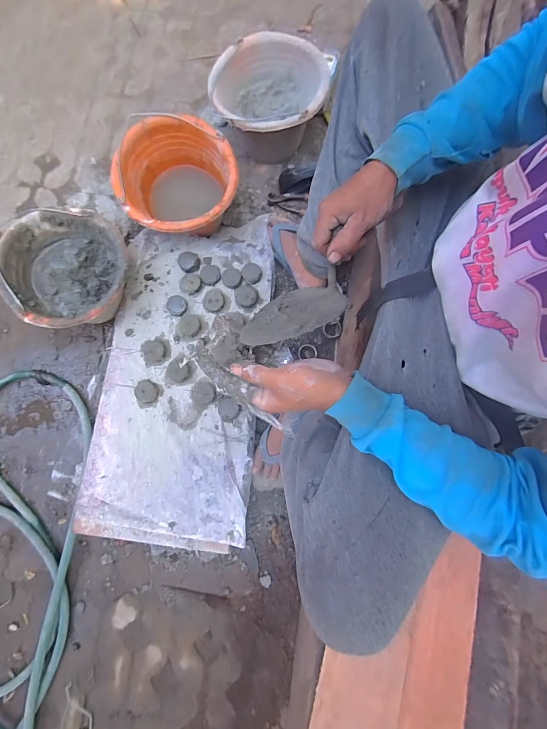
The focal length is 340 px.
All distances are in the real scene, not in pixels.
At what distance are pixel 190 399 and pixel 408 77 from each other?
644 millimetres

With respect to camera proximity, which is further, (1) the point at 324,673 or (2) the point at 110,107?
(2) the point at 110,107

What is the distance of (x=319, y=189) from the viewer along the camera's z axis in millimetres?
651

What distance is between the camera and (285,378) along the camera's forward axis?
34.2cm

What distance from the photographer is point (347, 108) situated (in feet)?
1.78

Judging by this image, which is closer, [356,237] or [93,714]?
[356,237]

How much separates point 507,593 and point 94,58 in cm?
154.6

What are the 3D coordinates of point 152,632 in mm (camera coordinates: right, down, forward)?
(-242, 542, 697)

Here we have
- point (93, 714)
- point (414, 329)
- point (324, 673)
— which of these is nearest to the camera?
point (414, 329)

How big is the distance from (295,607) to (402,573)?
0.48 meters

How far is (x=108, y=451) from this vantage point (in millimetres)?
699

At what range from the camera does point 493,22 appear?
84.1 cm

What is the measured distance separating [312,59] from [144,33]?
0.56 metres

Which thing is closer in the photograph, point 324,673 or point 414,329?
point 414,329

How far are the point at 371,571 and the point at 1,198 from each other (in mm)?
1136

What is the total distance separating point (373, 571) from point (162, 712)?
0.66 metres

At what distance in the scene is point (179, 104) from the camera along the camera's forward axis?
35.45 inches

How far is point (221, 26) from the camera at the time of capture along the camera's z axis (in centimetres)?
94.4

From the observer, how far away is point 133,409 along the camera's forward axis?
713 millimetres

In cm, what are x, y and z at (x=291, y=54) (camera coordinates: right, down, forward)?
(4.1, -70.6, 76.2)

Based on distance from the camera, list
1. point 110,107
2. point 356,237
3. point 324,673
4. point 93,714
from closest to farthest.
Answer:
point 356,237
point 324,673
point 93,714
point 110,107

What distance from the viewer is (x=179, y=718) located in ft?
2.17

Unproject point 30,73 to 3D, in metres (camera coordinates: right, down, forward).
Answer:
(-0.671, -0.805, 0.945)
